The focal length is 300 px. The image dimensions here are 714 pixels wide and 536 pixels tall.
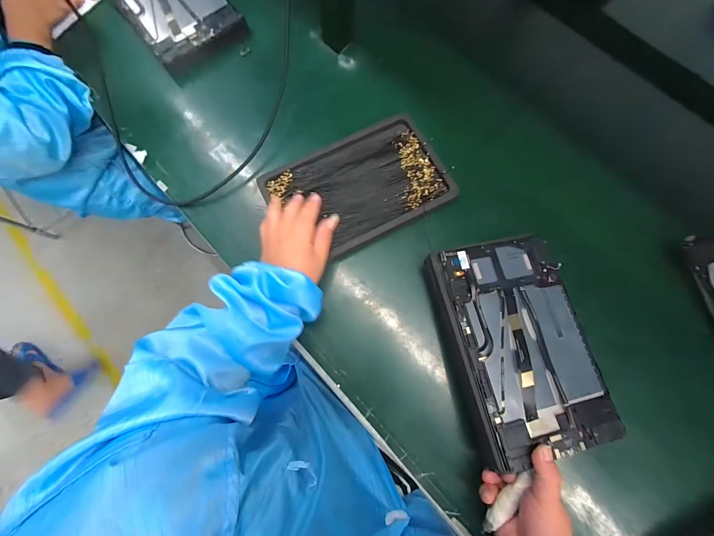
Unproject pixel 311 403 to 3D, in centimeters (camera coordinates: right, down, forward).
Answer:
(-6.2, 18.5, 41.4)

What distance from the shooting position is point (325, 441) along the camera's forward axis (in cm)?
33.4

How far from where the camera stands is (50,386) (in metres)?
0.863

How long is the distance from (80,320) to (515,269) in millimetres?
1550

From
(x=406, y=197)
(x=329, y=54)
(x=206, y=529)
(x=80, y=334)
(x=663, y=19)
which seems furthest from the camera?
(x=80, y=334)

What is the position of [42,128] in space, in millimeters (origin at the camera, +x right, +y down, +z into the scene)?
(-496, -219, 476)

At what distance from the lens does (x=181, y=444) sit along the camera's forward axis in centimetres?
20.7

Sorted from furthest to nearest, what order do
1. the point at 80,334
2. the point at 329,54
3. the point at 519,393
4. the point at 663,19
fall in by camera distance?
1. the point at 80,334
2. the point at 663,19
3. the point at 329,54
4. the point at 519,393

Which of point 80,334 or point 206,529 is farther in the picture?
point 80,334

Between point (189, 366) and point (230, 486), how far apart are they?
0.398ft

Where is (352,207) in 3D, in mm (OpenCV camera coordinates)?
(-7, -85, 424)

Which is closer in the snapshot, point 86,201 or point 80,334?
point 86,201

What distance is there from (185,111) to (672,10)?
1.173m

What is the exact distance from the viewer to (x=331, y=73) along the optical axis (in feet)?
1.609

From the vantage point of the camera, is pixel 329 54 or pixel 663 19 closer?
pixel 329 54

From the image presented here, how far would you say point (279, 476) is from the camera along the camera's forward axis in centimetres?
23.2

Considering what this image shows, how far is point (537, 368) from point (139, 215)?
0.861 metres

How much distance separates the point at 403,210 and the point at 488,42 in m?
0.542

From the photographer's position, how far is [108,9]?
529mm

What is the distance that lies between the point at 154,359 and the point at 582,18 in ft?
2.774

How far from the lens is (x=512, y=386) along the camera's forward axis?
33.2 centimetres

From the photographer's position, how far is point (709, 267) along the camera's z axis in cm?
38.6

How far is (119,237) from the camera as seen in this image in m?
1.226
